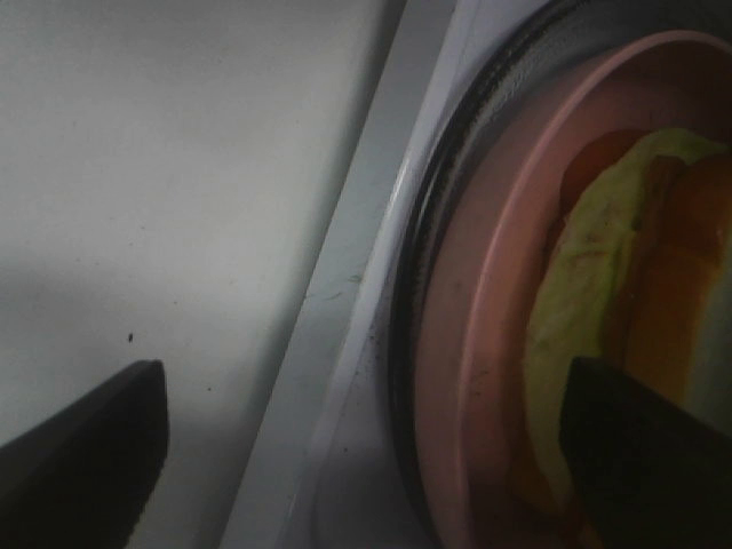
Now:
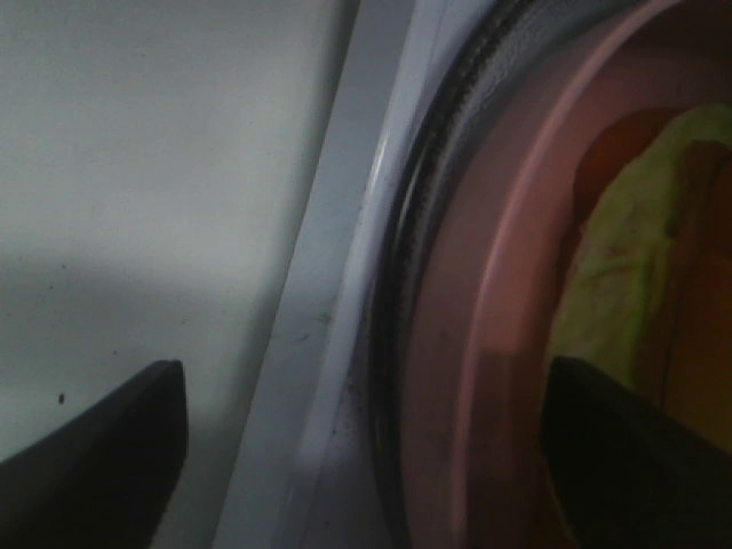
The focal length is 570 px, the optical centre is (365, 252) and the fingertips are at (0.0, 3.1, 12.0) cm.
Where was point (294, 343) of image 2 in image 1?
[328, 300]
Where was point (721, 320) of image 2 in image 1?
[671, 296]
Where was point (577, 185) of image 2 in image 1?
[563, 186]
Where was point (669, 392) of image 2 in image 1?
[628, 355]
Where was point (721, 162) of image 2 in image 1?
[679, 173]
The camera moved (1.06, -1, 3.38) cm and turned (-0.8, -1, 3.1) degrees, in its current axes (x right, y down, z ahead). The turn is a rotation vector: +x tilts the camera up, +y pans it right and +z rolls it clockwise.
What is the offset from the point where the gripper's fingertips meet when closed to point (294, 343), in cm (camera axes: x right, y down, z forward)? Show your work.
In image 1: (328, 300)
Lens distortion: small
Without the rotation = (328, 300) rotated by (0.8, 1, -3.1) degrees = (340, 294)
Shift in y = 294 - 343 = -49 px
Pixels from centre = 294 - 252 = 42 px
Depth = (focal length * move down - pixels from centre * move ahead) / shift = (570 * (-1) - 42 * 3.38) / (-49) = (-570 - 141.96) / (-49) = -711.96 / (-49) = 14.5 cm
Right of the camera = (x - centre x) * depth / focal length = (294 - 365) * 14.5 / 570 = -1.8 cm
Down from the camera = (y - centre y) * depth / focal length = (343 - 252) * 14.5 / 570 = 2.3 cm
From the fingertips = (right, down, depth) - fingertips = (-1.8, 2.3, 14.5) - (0.0, 3.1, 12.0) = (-1.8, -0.8, 2.5) cm
Between the fingers? no
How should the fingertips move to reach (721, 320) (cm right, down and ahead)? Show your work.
In image 1: (671, 296)
Lens distortion: small
Without the rotation = (671, 296) rotated by (0.8, 1, -3.1) degrees = (685, 271)
Shift in y = 271 - 320 = -49 px
Pixels from centre = 271 - 252 = 19 px
Depth = (focal length * move down - pixels from centre * move ahead) / shift = (570 * (-1) - 19 * 3.38) / (-49) = (-570 - 64.22) / (-49) = -634.22 / (-49) = 12.9 cm
Right of the camera ~ 7.9 cm
Down from the camera ~ 1.5 cm
From the fingertips = (right, down, depth) - fingertips = (7.9, 1.5, 12.9) - (0.0, 3.1, 12.0) = (7.9, -1.6, 0.9) cm
Between the fingers? no
